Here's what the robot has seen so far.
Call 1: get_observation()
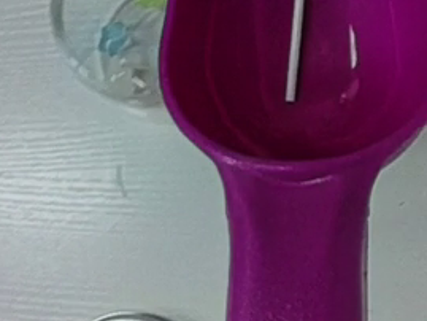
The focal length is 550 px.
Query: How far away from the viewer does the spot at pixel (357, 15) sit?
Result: approximately 11.7 centimetres
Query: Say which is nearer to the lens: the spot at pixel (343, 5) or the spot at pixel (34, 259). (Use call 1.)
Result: the spot at pixel (343, 5)
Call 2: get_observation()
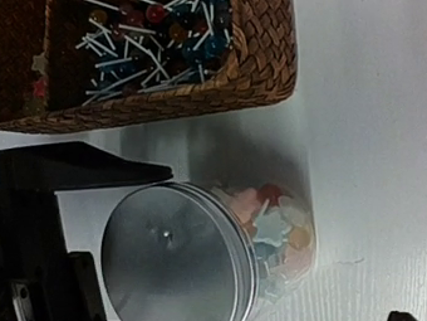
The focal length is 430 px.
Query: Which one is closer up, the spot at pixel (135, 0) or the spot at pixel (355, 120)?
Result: the spot at pixel (355, 120)
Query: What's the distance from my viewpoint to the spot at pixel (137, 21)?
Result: approximately 30.7 centimetres
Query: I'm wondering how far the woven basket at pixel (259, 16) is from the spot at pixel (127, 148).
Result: approximately 16.6 centimetres
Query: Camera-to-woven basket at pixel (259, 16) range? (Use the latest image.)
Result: approximately 22.5 centimetres
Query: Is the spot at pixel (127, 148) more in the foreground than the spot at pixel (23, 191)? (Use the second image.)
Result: nope
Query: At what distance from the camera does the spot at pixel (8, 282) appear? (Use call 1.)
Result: approximately 31.4 centimetres
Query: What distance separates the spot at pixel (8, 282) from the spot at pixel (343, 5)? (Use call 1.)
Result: approximately 27.3 centimetres
